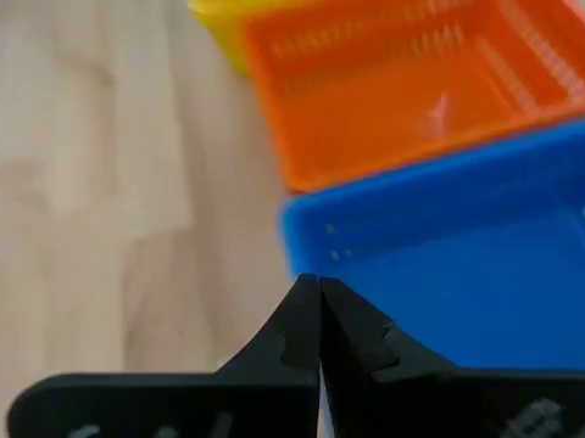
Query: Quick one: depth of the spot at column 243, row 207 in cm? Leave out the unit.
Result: 24
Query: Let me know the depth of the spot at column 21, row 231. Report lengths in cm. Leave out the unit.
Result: 25
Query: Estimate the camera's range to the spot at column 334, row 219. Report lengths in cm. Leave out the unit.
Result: 17
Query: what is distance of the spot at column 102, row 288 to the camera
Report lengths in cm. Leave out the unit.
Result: 22
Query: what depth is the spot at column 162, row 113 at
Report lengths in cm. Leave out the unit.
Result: 28
